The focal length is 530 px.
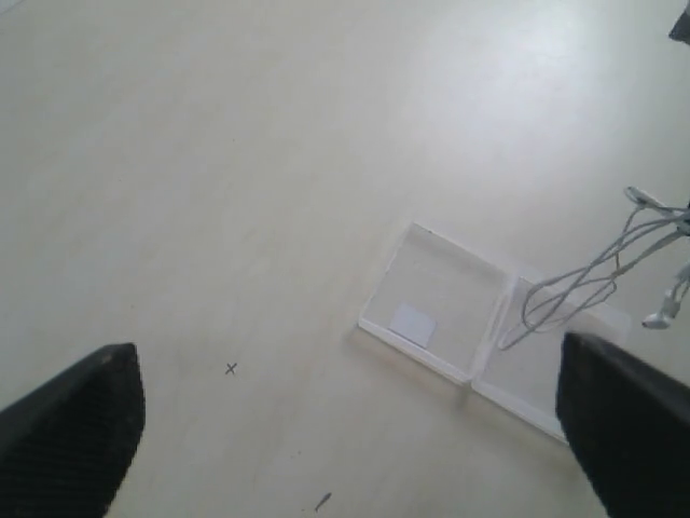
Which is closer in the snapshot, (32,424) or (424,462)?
(32,424)

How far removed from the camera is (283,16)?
1.825 ft

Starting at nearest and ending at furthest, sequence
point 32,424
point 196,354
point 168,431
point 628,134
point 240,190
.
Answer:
point 32,424, point 168,431, point 196,354, point 240,190, point 628,134

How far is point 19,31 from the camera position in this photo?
0.502m

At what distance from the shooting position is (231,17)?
54.6 cm

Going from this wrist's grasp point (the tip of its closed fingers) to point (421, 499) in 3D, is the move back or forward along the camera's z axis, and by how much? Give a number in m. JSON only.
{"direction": "forward", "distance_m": 0.230}

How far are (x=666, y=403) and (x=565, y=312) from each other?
368mm

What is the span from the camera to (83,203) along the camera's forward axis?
0.424 meters

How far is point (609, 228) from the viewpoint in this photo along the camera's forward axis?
1.562 ft

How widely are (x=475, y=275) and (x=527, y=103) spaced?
0.692 ft

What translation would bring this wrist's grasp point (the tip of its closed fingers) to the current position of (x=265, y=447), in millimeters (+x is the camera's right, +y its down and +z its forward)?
(-53, 109, 234)

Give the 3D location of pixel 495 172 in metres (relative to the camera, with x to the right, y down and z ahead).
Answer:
(0.141, -0.057, 0.491)

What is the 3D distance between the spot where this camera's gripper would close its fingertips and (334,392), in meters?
0.269

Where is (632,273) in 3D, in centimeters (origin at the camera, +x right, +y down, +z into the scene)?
(24.7, 3.3, 45.6)

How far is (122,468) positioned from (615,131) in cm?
55.1

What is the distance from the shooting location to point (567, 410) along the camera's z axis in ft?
0.382

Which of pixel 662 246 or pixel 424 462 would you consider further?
pixel 662 246

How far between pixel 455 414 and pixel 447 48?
1.233ft

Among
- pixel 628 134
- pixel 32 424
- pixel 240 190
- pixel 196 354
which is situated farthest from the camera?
pixel 628 134

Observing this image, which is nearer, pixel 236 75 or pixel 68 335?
pixel 68 335

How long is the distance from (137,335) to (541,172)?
37.5 centimetres

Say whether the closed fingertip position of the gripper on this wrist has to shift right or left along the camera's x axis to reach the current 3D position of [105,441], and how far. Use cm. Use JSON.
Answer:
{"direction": "left", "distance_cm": 4.7}

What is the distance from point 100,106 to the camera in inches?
18.58

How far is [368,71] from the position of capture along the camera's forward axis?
533 millimetres

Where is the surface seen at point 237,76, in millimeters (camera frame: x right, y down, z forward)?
(-100, -151, 509)

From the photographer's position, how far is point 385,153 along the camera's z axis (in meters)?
0.485

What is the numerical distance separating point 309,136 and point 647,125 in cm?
34.5
